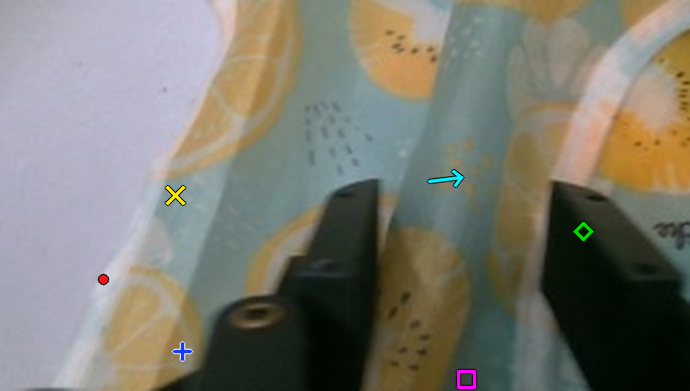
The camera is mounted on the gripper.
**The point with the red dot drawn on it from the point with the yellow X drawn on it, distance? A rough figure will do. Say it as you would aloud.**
Two centimetres.

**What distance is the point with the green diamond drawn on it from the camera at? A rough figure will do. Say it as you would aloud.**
Seven centimetres.

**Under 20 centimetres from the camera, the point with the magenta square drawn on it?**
Yes.

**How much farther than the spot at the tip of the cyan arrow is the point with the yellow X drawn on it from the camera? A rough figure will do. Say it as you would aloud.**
Three centimetres.

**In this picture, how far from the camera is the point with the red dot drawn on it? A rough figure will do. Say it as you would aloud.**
Eleven centimetres.

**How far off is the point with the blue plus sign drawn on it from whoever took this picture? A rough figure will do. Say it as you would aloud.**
Ten centimetres.

